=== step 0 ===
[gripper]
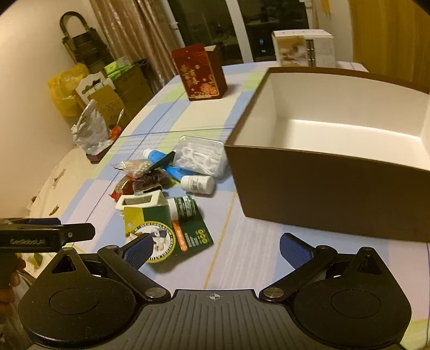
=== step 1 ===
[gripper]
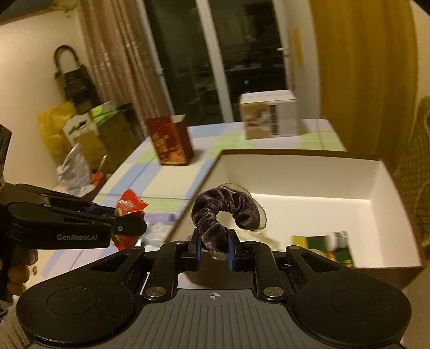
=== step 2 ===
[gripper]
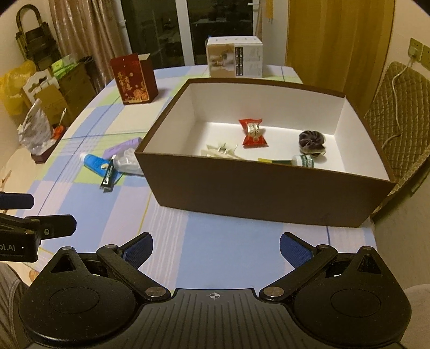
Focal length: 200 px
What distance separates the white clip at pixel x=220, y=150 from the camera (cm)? Around 33.6 cm.
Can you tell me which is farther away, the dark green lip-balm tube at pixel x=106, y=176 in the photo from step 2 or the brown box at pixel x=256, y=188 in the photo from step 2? The dark green lip-balm tube.
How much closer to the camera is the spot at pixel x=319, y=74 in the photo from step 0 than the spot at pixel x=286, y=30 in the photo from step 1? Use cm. 85.8 cm.
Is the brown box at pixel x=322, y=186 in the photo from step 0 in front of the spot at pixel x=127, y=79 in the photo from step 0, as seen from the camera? Yes.
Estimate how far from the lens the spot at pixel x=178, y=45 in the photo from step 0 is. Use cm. Around 150.9 cm.
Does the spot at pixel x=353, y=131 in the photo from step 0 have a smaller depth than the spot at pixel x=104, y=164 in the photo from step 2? Yes.
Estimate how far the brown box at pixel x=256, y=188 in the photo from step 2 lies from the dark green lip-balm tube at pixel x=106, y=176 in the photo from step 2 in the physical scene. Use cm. Around 28.5 cm.
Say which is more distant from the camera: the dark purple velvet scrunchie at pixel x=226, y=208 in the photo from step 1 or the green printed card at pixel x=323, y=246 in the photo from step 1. The green printed card.
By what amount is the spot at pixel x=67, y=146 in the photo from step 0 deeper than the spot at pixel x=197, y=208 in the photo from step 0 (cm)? Around 108.6 cm.
